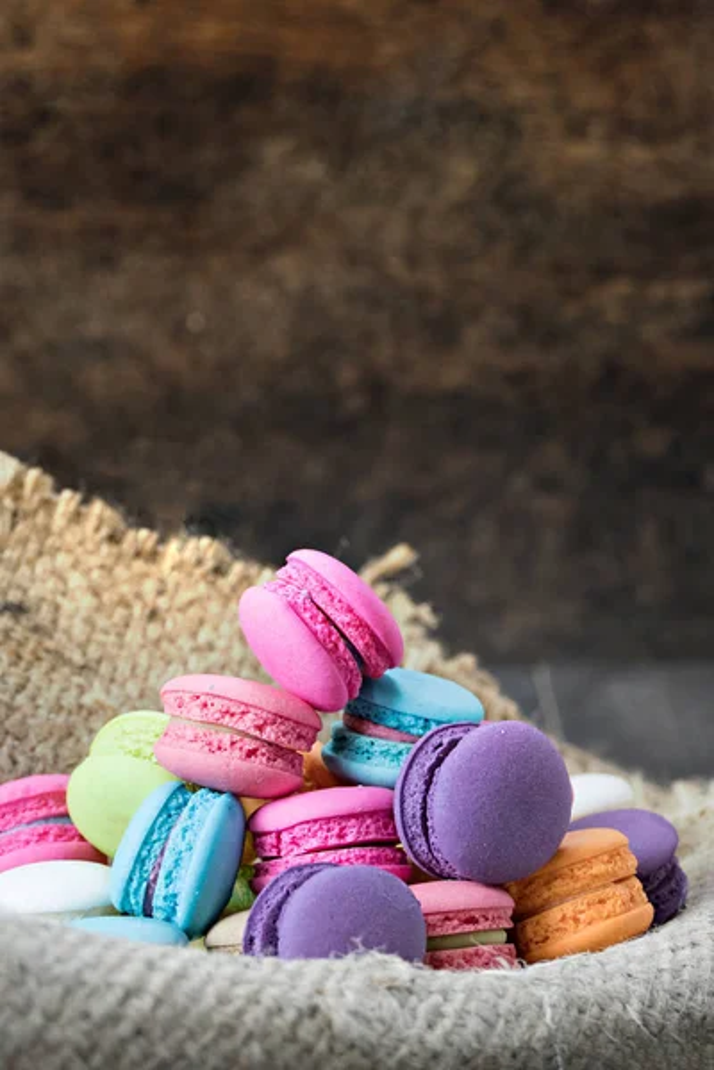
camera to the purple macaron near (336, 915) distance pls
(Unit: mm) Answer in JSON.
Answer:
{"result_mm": 477}
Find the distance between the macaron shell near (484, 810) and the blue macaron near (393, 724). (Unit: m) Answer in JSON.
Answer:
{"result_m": 0.055}
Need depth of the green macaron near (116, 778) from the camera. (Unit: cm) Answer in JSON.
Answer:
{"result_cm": 56.3}
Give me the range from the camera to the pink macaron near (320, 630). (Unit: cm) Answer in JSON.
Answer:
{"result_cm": 55.0}
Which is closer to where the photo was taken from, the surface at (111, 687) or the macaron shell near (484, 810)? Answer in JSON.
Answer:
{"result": "macaron shell near (484, 810)"}
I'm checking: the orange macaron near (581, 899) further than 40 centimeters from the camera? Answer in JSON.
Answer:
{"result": true}
